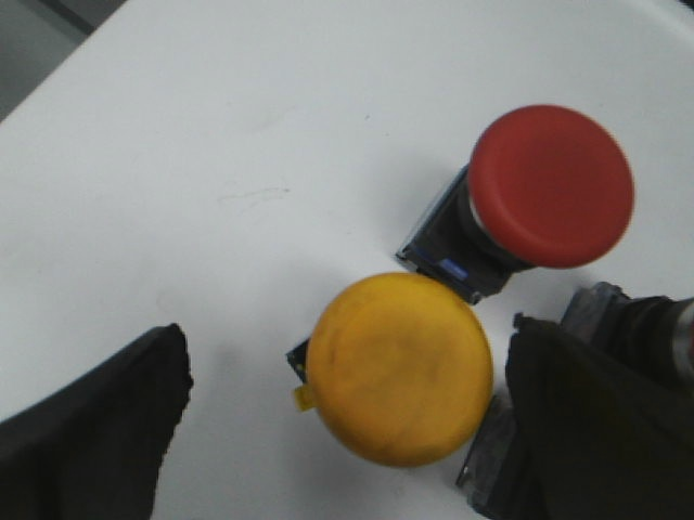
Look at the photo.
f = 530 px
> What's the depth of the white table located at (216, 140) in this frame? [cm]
Around 18.9 centimeters.
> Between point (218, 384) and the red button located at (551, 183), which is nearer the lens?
Looks like the red button located at (551, 183).
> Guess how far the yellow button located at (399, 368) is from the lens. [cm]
10.6 centimeters.
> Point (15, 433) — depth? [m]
It's 0.069 meters away.
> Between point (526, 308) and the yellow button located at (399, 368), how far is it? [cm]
They're about 10.0 centimeters apart.
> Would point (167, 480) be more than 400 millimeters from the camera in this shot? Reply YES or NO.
NO
